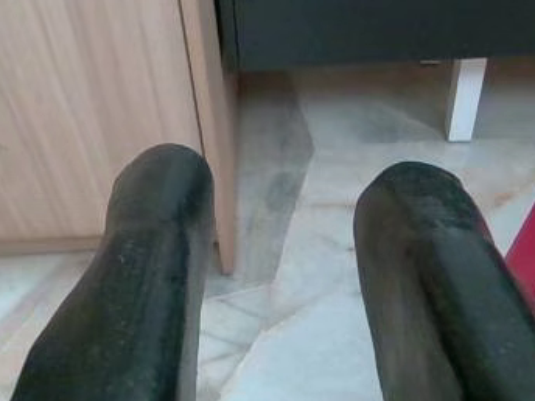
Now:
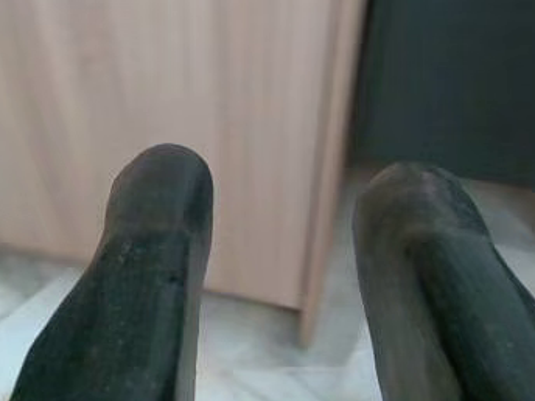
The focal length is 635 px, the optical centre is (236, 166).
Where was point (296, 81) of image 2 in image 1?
out of view
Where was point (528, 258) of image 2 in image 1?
[427, 146]
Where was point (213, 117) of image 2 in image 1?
[68, 26]
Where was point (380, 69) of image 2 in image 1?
out of view
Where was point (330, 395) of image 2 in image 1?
[264, 310]
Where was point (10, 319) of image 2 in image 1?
out of view
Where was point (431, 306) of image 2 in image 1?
on the gripper
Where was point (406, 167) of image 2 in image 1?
on the gripper
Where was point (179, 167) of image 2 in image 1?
on the gripper
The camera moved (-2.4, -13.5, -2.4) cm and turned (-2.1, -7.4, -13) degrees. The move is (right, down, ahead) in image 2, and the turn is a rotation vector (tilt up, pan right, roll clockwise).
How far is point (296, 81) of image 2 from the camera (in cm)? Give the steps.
In image 1: out of view, so can't triangulate
Depth ≈ 59.9 cm
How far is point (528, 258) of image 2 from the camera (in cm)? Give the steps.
In image 1: (427, 146)
Lens distortion: small
With the camera's turn undone = (427, 146) rotated by (2.1, 7.4, 13) degrees = (522, 177)
Parallax in y = 177 - 258 = -81 px
Pixels from centre = 177 - 166 = 11 px
Depth = (focal length * move down - pixels from centre * move ahead) / parallax = (635 * (-13.5) - 11 * (-2.4)) / (-81) = (-8572.5 - (-26.4)) / (-81) = -8546.1 / (-81) = 105.5 cm
